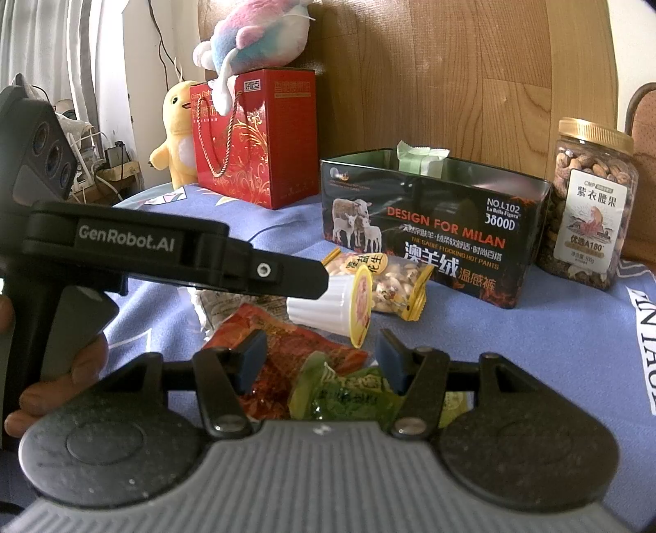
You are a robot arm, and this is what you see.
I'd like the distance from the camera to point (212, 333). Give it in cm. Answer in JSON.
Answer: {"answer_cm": 18.9}
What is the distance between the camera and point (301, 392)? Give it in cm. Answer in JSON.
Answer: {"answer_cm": 13.7}
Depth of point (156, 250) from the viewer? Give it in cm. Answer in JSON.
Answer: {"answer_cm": 8.2}
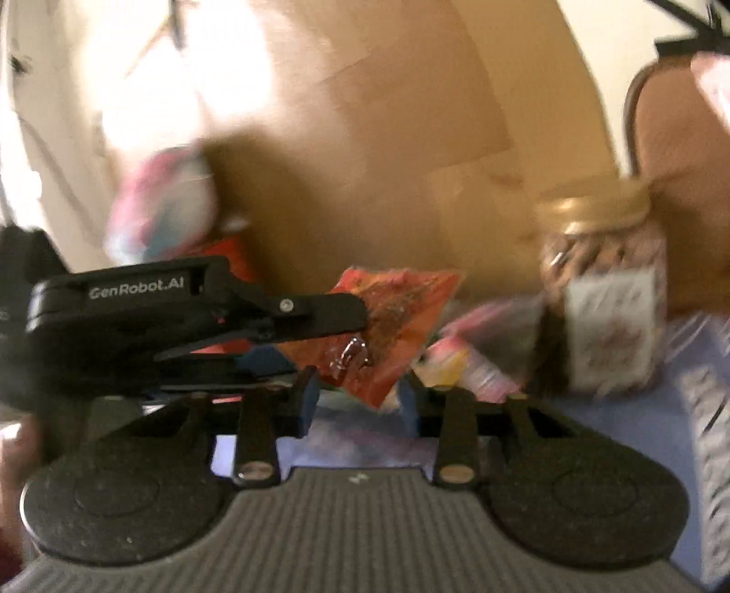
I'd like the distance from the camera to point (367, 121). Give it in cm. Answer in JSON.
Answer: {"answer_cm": 28.7}
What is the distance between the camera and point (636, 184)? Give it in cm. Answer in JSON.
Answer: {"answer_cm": 17.1}
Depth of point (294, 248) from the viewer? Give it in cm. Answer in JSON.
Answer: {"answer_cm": 40.8}
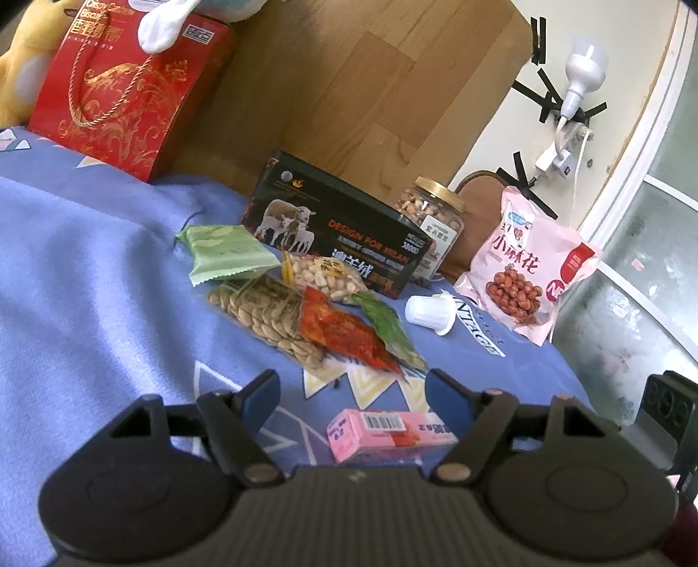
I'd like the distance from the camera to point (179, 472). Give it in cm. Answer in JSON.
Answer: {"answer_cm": 5.4}
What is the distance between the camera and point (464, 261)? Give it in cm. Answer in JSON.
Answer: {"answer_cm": 60.1}
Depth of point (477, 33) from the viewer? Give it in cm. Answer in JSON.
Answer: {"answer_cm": 36.5}
